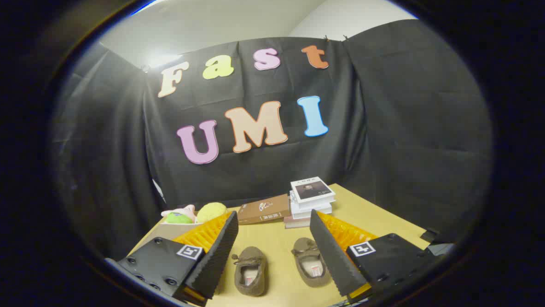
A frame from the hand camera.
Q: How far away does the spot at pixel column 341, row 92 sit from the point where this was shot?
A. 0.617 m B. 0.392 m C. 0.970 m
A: C
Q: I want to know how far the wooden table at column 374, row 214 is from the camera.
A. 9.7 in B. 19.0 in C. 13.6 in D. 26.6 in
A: B
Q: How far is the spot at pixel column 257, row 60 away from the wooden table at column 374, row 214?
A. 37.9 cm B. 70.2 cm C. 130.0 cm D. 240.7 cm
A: C
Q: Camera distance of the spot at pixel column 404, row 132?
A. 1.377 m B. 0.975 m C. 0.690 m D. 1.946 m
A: C
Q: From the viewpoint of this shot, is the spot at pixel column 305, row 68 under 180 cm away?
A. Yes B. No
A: A
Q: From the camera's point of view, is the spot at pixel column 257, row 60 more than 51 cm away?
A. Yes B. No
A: A
